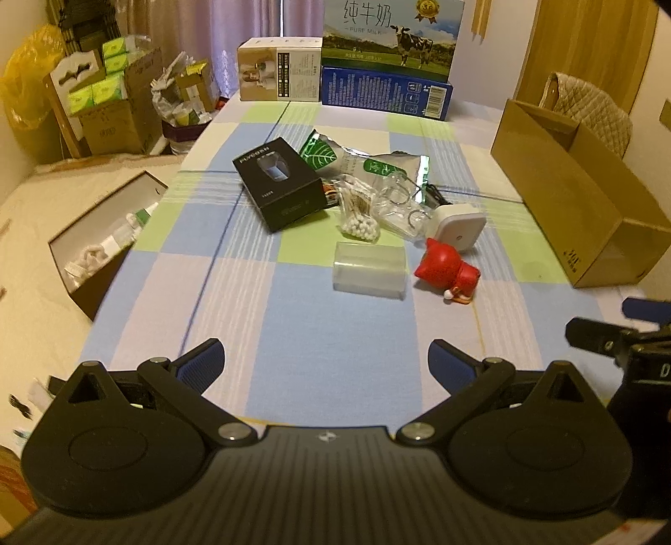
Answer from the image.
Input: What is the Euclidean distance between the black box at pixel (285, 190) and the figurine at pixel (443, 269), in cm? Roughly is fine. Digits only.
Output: 19
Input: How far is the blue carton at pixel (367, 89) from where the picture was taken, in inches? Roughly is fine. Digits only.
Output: 23
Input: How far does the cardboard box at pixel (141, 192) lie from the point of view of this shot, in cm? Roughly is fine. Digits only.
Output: 72
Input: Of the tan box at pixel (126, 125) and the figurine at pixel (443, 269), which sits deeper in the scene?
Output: tan box
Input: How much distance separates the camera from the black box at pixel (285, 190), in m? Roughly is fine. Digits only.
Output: 0.34
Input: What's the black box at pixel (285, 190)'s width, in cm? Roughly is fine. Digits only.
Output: 8
